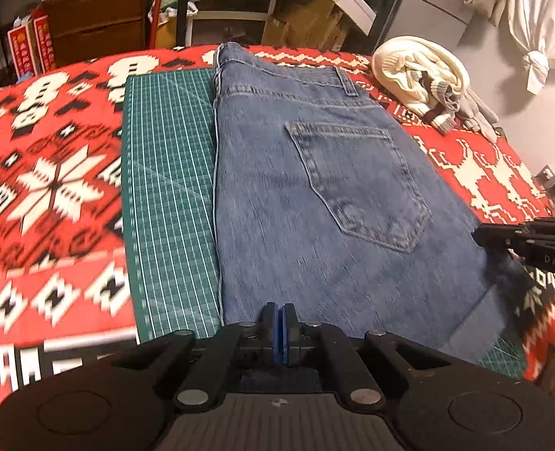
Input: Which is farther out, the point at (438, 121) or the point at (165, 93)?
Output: the point at (438, 121)
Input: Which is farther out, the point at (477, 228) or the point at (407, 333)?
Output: the point at (477, 228)
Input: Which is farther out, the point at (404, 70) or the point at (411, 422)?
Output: the point at (404, 70)
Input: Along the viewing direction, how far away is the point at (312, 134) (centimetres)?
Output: 23.2 cm
